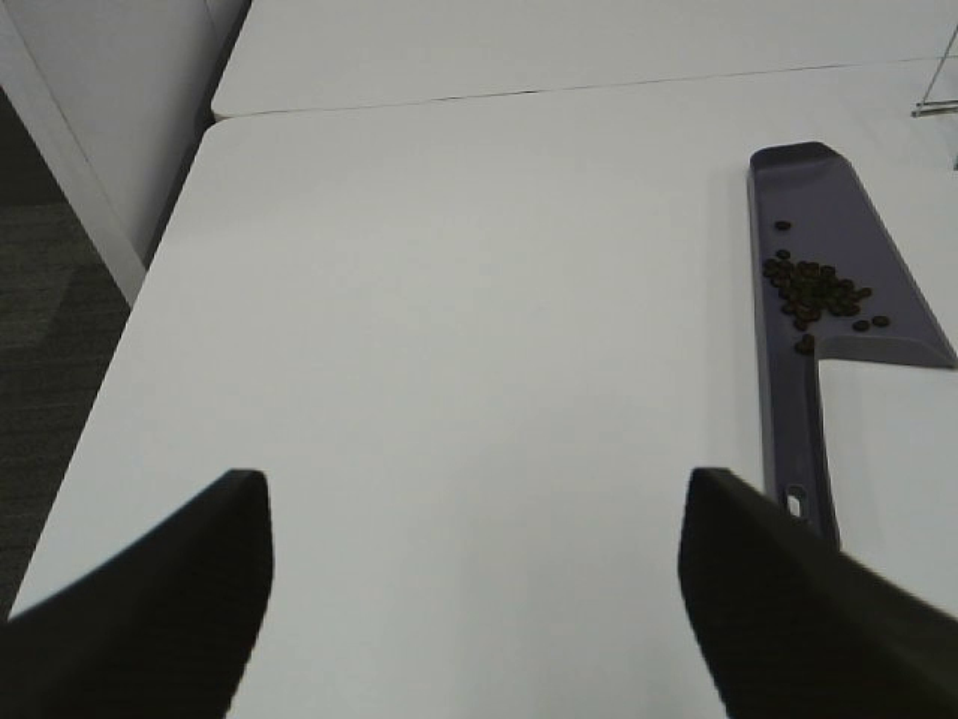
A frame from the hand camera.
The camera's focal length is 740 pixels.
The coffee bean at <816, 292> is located 0.441 m from the end effector's fingertips.
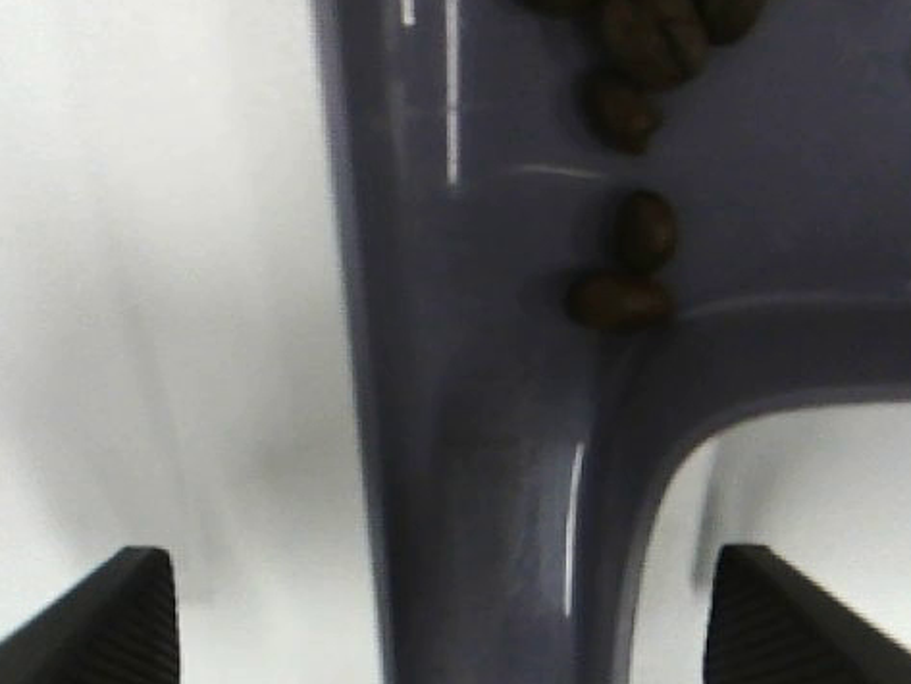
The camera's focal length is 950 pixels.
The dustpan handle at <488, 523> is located 0.031 m from the end effector's fingertips.
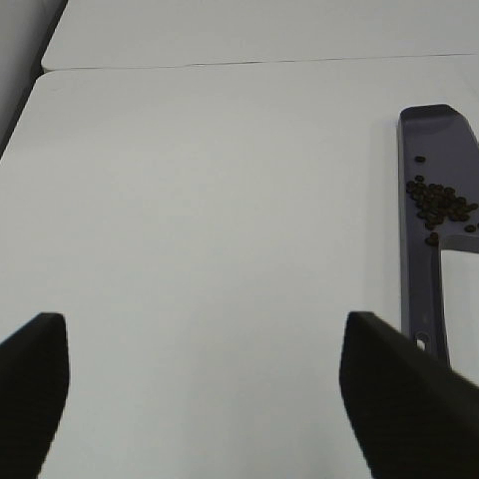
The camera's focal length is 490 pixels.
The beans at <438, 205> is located 0.443 m from the end effector's fingertips.
